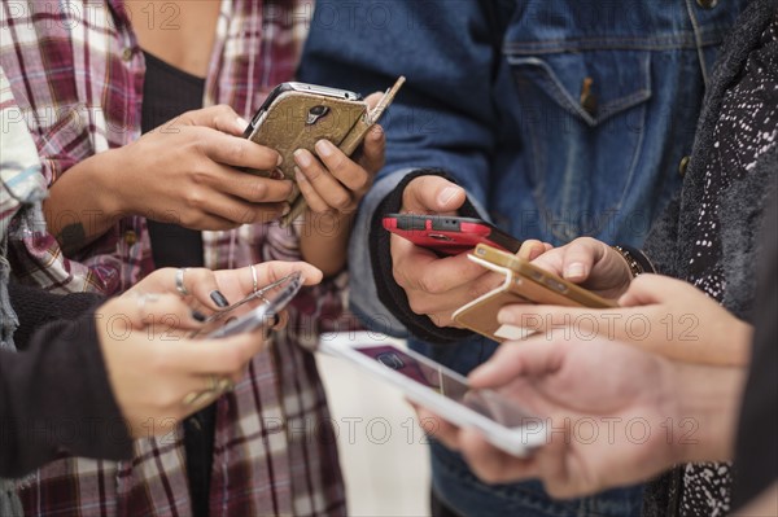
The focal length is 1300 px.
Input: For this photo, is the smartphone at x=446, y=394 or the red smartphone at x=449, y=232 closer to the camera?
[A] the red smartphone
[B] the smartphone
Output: [B] the smartphone
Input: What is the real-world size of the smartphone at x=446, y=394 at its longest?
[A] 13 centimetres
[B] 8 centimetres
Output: [A] 13 centimetres
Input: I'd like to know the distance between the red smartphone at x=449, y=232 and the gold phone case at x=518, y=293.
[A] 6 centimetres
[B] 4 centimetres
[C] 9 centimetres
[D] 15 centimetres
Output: [C] 9 centimetres
